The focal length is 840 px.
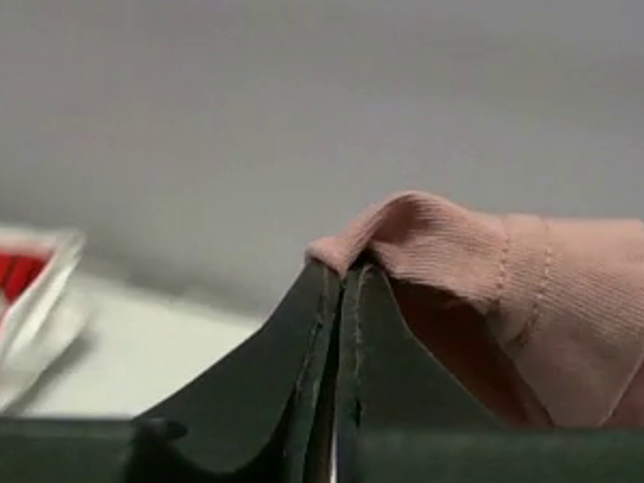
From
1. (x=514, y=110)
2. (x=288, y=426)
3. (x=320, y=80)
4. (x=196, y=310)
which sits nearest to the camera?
(x=288, y=426)

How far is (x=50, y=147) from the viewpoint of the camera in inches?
37.88

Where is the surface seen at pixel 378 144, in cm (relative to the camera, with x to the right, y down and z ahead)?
(5.3, -8.9, 76.8)

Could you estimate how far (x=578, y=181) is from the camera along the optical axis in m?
0.705

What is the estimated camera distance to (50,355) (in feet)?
2.917

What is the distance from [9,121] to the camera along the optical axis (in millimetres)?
965

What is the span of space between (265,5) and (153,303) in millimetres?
403

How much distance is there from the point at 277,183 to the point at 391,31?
225 millimetres

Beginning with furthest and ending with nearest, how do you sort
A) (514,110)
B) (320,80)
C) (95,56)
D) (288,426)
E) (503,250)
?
(95,56) > (320,80) > (514,110) > (503,250) > (288,426)

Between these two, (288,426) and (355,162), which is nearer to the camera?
(288,426)

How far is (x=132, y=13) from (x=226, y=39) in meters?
0.100

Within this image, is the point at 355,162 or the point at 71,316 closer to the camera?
the point at 355,162

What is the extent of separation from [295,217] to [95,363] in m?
0.265

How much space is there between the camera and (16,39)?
2.884 feet

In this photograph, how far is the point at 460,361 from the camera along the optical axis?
143 millimetres

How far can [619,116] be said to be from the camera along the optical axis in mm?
651

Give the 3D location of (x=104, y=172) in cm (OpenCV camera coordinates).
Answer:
(-24.1, -7.8, 95.0)

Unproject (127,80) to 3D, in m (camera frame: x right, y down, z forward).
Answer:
(-0.194, -0.162, 0.848)

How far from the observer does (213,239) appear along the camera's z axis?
94.5 centimetres

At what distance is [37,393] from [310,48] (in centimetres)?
45.8

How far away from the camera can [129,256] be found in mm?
1025

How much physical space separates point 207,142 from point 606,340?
2.440 feet
